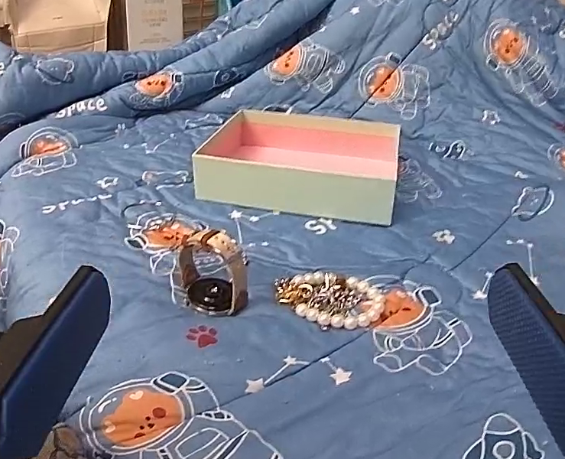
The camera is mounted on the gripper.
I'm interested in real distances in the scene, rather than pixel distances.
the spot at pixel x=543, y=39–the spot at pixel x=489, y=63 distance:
3.9 inches
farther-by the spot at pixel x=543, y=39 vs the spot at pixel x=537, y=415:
12.9 inches
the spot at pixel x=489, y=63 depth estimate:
23.5 inches
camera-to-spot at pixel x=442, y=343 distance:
12.3 inches
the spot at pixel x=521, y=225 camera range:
16.8 inches
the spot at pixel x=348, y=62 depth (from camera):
24.9 inches
